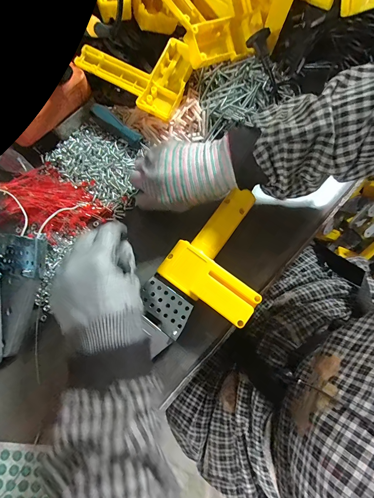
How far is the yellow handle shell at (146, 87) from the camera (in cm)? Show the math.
Endpoints: (75, 64), (190, 64)
Physical size ≈ 16.6 cm
Size in pixels = 190 - 75 = 115 px
Focal length ≈ 260 px
Distance from the camera = focal length * physical size / size in pixels = 260 * 16.6 / 115 = 37.5 cm
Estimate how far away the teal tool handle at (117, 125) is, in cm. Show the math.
Endpoints: (91, 106), (139, 145)
Physical size ≈ 8.5 cm
Size in pixels = sqrt((139 - 91)^2 + (145 - 106)^2) = 62 px
Distance from the camera = focal length * physical size / size in pixels = 260 * 8.5 / 62 = 35.6 cm
